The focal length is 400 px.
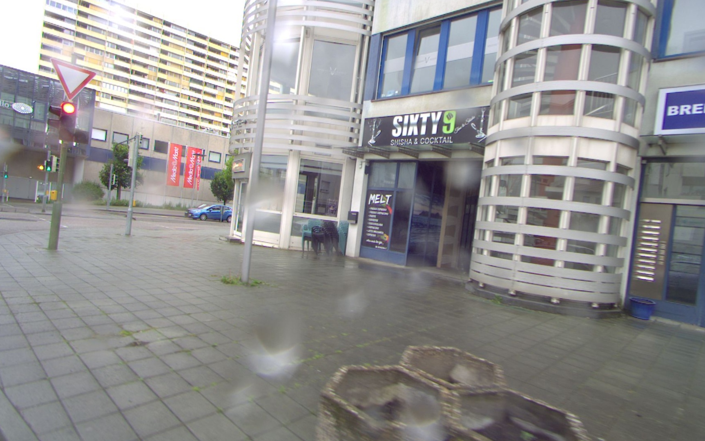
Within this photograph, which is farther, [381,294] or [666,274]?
[666,274]

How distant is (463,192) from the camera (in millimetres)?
13598

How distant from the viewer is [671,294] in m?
7.50

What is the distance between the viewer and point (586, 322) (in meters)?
6.48

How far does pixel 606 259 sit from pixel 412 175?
6.03 metres

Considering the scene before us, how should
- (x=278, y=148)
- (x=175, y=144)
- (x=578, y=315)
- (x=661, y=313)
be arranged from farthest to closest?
(x=175, y=144) → (x=278, y=148) → (x=661, y=313) → (x=578, y=315)

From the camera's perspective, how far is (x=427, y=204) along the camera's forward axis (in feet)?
40.6

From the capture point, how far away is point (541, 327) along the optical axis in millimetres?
5837

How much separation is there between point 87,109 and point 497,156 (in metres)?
49.2

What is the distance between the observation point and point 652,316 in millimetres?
7592

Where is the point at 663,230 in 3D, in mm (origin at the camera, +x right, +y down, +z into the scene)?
(6084, 184, 7683)

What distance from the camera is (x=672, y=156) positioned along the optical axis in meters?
7.64

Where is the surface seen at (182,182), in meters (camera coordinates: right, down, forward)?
(-21.33, -4.60, 51.59)

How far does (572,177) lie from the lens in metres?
6.97

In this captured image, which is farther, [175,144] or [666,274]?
[175,144]

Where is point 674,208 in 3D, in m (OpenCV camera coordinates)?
(6.21, -0.22, 7.59)

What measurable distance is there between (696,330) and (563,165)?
366 cm

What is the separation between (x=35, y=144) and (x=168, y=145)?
12.8m

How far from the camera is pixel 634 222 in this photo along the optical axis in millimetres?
7943

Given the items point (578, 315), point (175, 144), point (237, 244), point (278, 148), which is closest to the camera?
point (578, 315)

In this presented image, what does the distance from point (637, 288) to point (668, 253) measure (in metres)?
0.85

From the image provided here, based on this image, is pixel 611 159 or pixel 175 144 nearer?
pixel 611 159

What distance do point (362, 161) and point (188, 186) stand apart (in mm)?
44020
